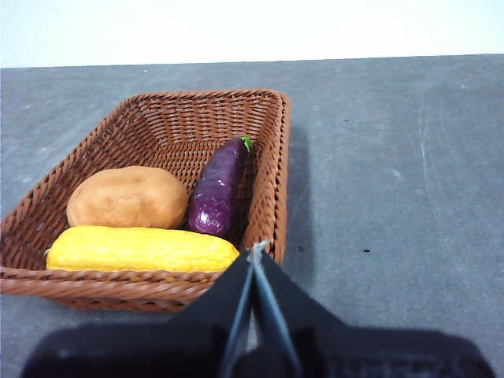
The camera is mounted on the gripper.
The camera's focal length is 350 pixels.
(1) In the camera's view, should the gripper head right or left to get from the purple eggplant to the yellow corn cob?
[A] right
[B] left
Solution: B
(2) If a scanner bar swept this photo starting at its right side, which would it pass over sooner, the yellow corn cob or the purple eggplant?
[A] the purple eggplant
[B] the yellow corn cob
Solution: A
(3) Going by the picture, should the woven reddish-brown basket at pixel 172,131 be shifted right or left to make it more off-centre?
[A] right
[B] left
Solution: B
